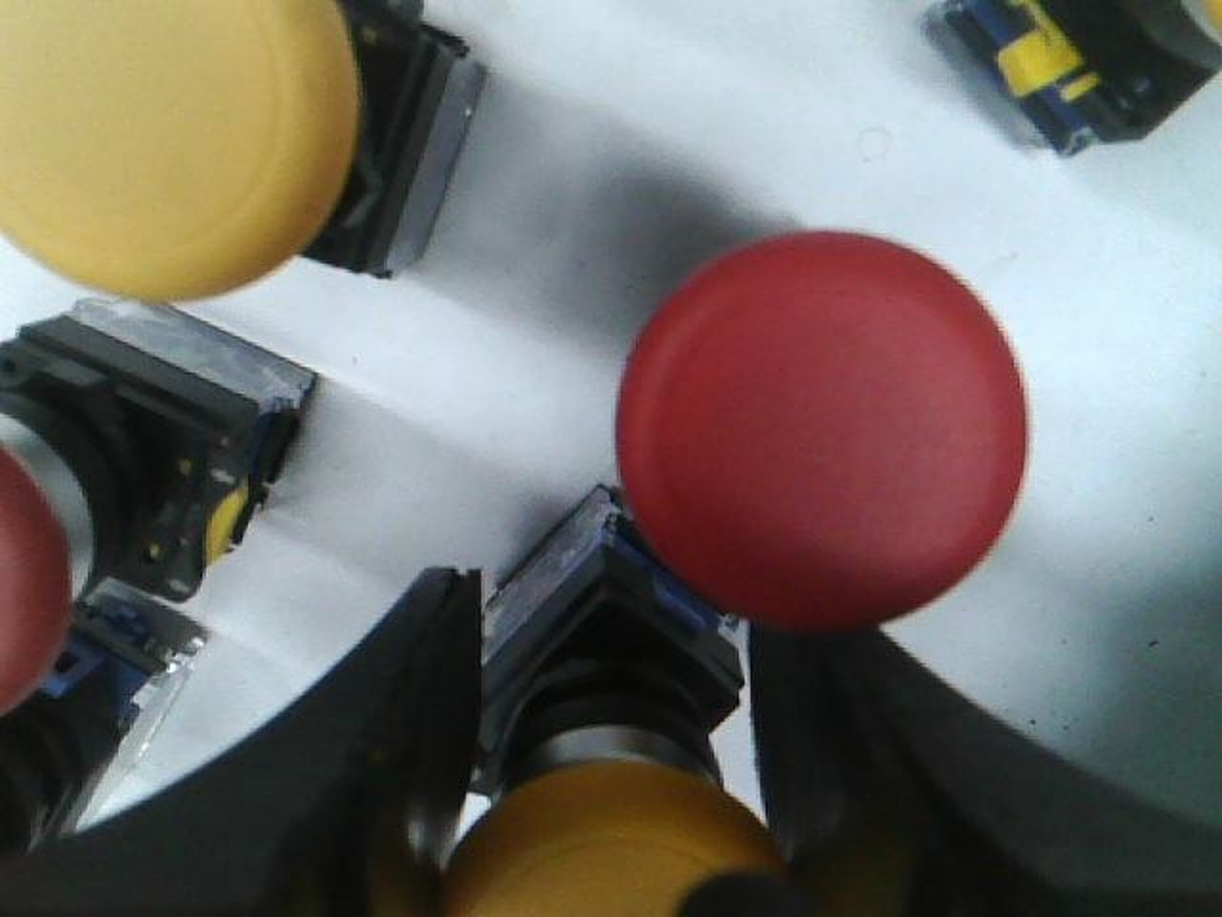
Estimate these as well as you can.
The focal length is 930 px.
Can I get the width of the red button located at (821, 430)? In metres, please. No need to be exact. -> Somewhere near 0.04 metres.
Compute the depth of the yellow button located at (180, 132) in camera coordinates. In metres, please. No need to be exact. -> Around 0.08 metres.
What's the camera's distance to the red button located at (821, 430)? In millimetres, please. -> Its depth is about 88 millimetres.
